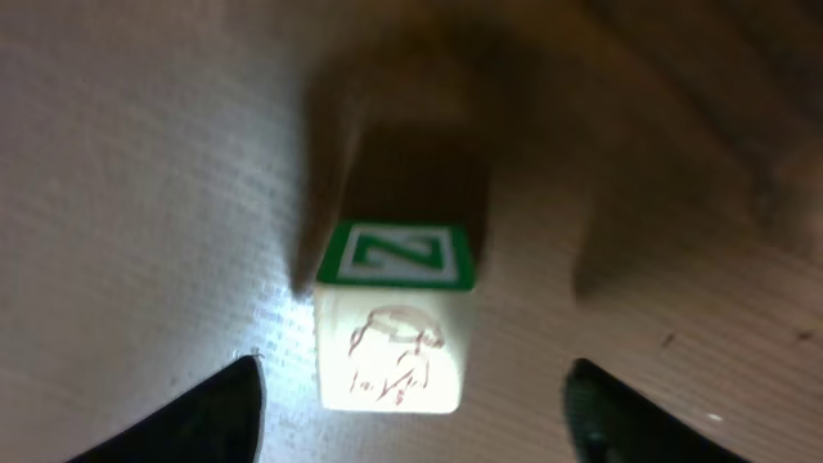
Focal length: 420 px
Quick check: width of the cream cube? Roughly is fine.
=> around 29 millimetres
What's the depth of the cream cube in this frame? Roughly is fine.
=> around 77 millimetres
